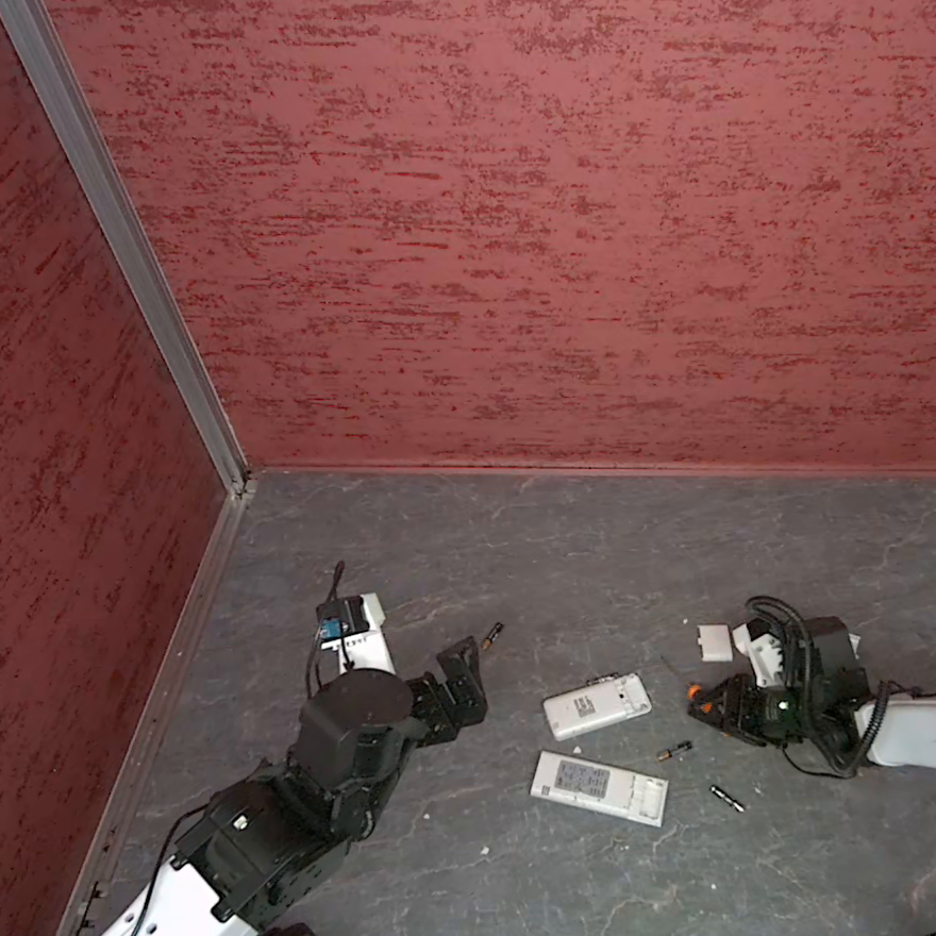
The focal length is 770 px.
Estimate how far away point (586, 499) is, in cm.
121.1
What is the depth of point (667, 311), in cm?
103.7
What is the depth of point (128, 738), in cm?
99.2
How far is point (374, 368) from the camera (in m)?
1.118
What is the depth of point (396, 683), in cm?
54.7
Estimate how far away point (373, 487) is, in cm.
122.4
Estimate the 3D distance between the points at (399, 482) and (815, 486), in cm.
66.6
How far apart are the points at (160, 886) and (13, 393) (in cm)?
56.2
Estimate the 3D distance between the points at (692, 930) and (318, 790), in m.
0.482
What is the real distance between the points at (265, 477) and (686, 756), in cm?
79.5
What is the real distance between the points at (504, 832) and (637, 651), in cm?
29.2
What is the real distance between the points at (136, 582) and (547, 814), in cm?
60.8
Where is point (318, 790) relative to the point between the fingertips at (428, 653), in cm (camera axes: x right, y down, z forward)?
-3.4, 6.3, -21.5
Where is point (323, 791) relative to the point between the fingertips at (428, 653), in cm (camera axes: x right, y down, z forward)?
-2.9, 6.2, -21.9
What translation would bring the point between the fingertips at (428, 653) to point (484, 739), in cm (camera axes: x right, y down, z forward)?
3.0, 13.6, 21.4
